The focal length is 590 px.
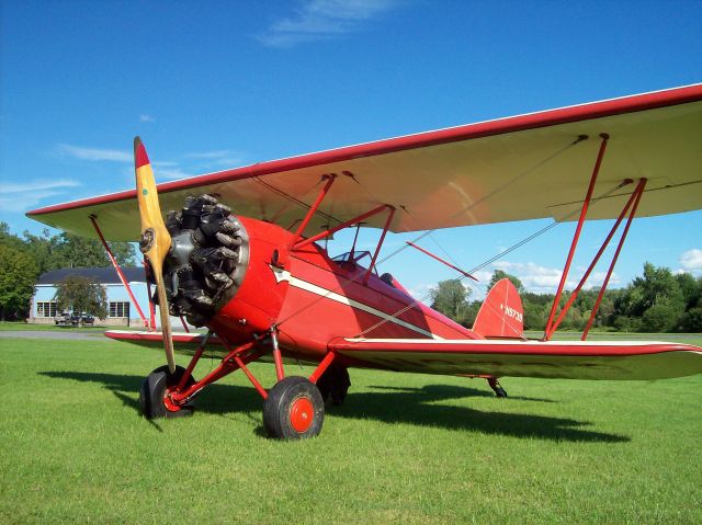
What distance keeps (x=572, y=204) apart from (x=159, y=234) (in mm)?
5457

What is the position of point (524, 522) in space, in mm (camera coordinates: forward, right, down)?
(3391, 1001, 1496)

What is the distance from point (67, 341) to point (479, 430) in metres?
21.5

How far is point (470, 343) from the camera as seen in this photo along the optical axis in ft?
19.7

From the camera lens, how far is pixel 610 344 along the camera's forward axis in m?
5.34

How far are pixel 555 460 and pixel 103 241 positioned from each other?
273 inches

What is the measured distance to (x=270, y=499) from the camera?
374cm

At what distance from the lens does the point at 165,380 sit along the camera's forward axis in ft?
22.4

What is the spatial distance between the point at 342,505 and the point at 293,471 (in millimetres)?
866

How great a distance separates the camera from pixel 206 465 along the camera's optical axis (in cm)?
456

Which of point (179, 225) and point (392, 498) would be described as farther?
point (179, 225)

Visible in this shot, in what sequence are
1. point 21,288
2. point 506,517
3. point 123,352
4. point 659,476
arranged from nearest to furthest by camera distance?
point 506,517 < point 659,476 < point 123,352 < point 21,288

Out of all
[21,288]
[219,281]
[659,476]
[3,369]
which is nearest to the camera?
[659,476]

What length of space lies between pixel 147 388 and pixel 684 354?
18.0ft

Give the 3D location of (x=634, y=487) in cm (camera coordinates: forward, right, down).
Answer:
(415, 200, 158)

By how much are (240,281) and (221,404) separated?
9.77ft

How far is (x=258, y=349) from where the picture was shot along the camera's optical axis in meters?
6.64

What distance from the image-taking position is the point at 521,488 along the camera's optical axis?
13.4ft

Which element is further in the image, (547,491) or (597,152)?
(597,152)

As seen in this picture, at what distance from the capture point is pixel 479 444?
5.56m

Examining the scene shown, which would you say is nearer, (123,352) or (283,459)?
(283,459)

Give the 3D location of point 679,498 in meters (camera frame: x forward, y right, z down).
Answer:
(3.91, 2.18, 1.56)

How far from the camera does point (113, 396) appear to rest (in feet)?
27.0
